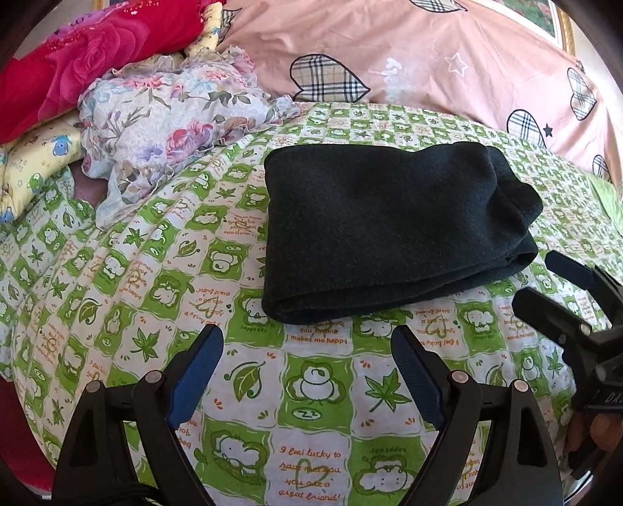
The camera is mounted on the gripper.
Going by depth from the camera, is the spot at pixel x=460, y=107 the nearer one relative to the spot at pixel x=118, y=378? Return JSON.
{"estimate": false}

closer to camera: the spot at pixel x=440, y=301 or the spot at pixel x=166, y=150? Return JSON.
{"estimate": "spot at pixel x=440, y=301"}

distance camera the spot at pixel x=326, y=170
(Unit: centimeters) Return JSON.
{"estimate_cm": 17.2}

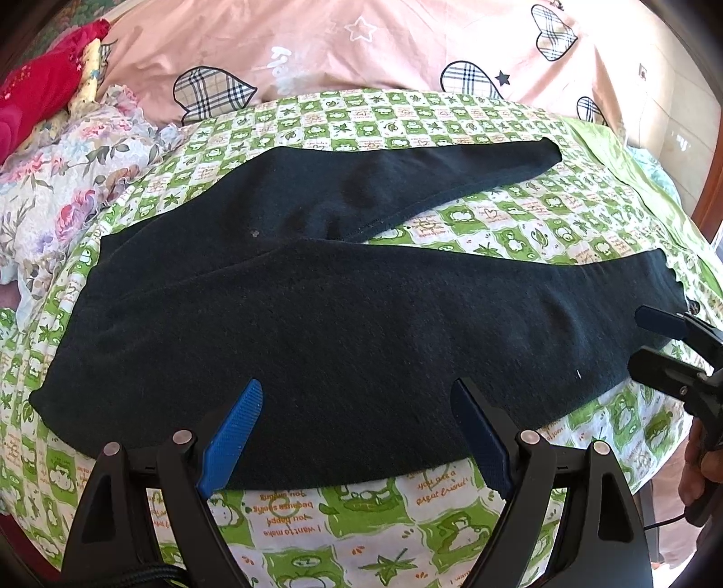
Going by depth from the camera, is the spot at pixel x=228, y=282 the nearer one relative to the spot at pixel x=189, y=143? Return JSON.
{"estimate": true}

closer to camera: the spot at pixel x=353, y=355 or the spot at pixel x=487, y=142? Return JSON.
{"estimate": "spot at pixel x=353, y=355"}

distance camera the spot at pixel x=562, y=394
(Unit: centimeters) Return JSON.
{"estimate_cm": 14.0}

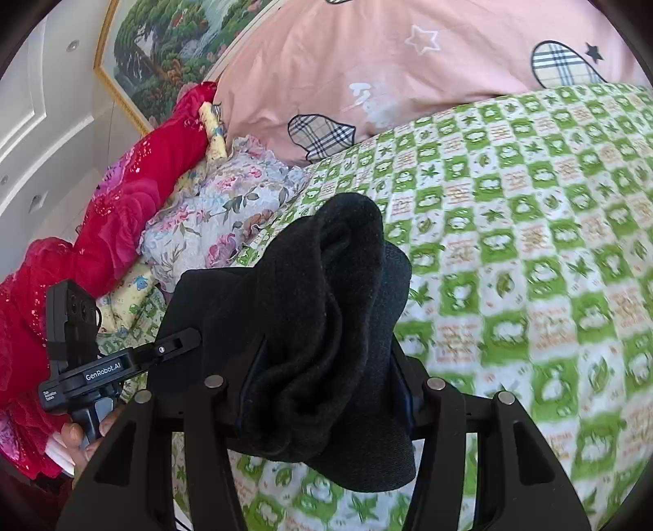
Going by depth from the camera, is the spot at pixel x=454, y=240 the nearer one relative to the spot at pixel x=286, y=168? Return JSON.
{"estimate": true}

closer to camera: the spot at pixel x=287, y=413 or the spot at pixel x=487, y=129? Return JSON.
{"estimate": "spot at pixel x=287, y=413"}

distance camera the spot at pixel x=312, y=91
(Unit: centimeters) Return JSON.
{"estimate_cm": 41.9}

